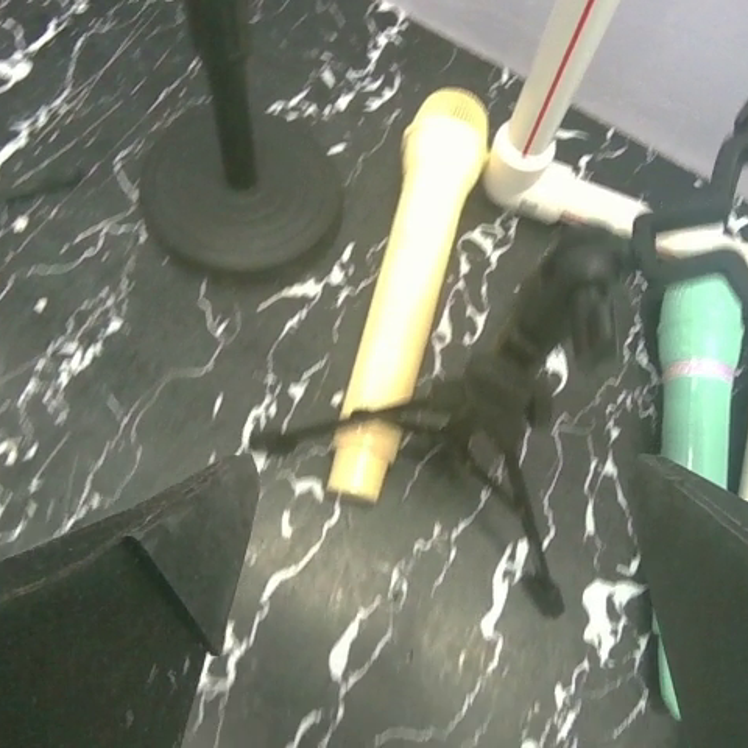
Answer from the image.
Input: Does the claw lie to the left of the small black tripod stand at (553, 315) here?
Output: yes
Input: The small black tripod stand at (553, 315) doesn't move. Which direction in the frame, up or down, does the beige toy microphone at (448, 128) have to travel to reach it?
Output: down
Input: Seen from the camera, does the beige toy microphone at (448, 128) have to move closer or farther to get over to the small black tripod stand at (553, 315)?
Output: closer
